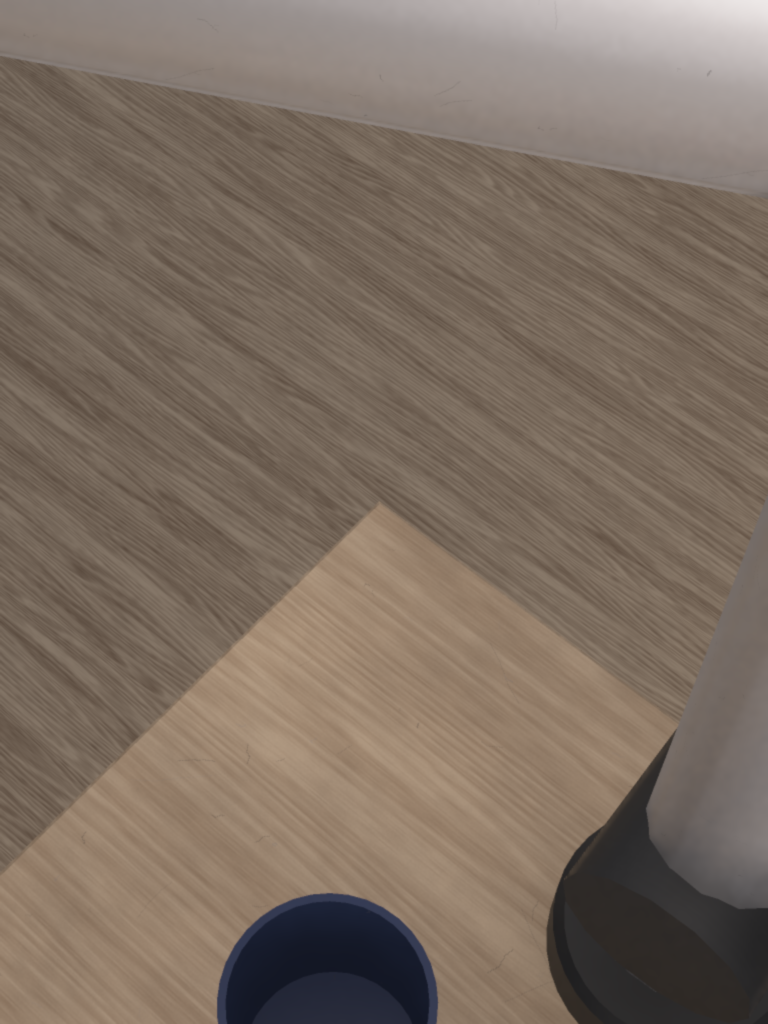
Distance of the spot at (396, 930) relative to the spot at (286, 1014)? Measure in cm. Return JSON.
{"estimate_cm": 9.8}
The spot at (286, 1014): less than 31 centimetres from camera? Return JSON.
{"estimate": false}
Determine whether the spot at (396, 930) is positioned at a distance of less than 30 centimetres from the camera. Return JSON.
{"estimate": false}
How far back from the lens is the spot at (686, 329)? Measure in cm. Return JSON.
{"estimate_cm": 195.3}
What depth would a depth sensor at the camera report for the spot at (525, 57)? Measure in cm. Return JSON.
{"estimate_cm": 26.2}
